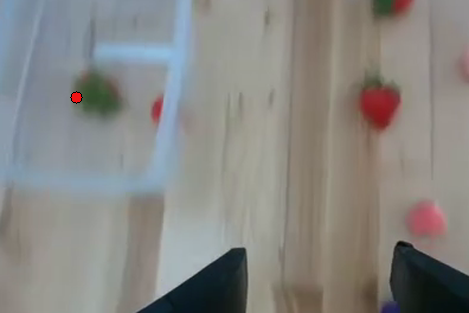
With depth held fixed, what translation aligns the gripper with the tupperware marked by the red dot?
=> Lining up the fingers on the tupperware marked by the red dot means moving them 0.183 m left and 0.024 m up.
